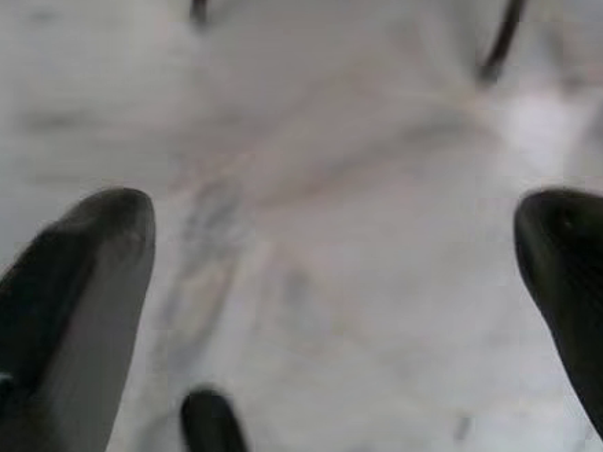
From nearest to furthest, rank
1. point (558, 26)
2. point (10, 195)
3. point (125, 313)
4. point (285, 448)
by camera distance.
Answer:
1. point (125, 313)
2. point (285, 448)
3. point (10, 195)
4. point (558, 26)

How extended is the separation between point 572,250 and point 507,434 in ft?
2.20

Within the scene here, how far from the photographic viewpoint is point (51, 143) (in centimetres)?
77.8

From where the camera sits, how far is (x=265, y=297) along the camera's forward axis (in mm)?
703

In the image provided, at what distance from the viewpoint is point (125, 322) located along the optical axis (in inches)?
3.32

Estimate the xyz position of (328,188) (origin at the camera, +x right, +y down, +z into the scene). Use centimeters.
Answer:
(3.5, -5.0, 77.0)

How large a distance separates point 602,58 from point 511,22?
0.19m

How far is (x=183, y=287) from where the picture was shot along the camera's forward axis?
0.70 meters

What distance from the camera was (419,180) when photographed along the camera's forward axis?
0.80m

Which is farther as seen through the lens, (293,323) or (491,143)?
(491,143)

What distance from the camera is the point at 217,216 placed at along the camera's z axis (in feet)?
2.42

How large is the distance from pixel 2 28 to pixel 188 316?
536 millimetres

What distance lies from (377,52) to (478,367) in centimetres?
46.4

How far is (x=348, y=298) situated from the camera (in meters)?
0.71

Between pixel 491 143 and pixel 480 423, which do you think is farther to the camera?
pixel 491 143

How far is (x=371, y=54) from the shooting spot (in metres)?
0.84

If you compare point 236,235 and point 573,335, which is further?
point 236,235

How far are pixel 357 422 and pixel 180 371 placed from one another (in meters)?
0.22

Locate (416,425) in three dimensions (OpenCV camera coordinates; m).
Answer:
(0.133, 0.234, 0.675)

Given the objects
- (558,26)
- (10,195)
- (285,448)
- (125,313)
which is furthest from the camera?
(558,26)

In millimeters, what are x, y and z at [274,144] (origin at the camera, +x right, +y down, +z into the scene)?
(-41, -114, 788)

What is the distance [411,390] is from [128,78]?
579 mm

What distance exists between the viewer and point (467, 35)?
0.86 m
